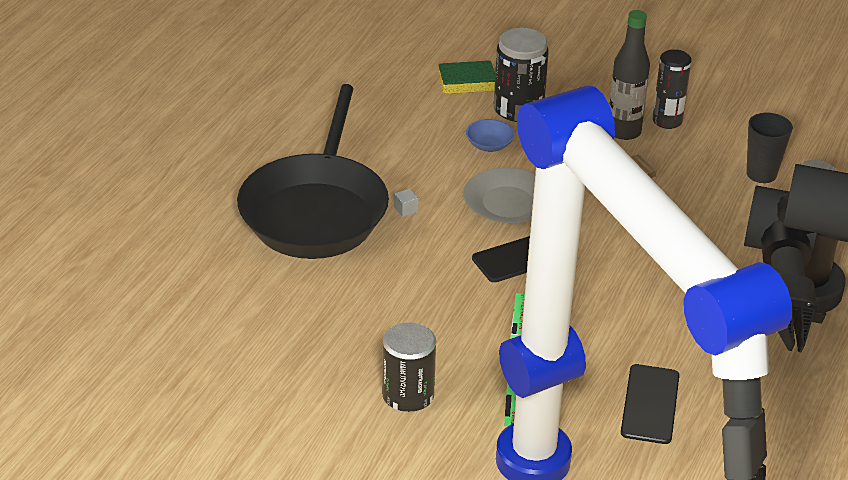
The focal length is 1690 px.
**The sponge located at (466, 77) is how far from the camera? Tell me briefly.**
It's about 2.98 m away.

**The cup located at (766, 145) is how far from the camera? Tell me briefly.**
It's about 2.75 m away.

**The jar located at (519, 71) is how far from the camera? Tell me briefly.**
It's about 2.85 m away.

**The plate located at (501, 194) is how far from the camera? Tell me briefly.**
It's about 2.76 m away.

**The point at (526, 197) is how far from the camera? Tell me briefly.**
It's about 2.75 m away.

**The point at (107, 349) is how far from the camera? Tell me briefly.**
It's about 2.46 m away.

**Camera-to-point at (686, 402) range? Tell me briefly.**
About 2.40 m.

